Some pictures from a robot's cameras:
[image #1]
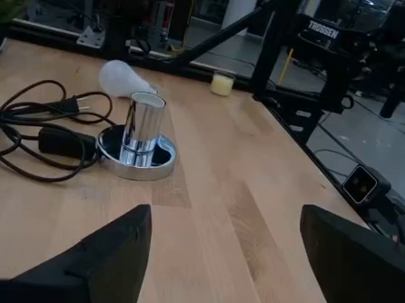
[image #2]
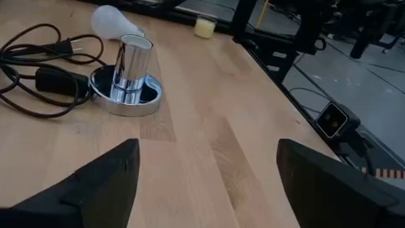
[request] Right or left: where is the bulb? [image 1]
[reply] Left.
